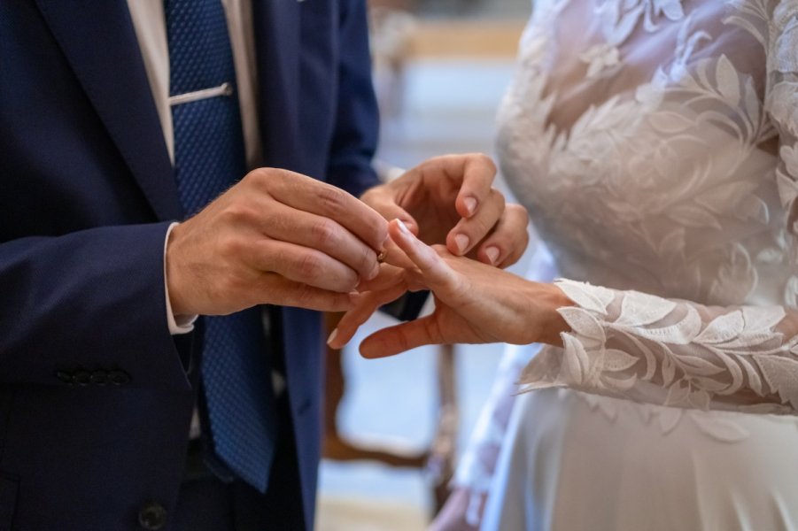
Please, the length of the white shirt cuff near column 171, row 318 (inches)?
Best guess, 2.9 in.

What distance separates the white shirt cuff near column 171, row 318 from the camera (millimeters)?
The camera is 873 mm from the white shirt cuff near column 171, row 318.

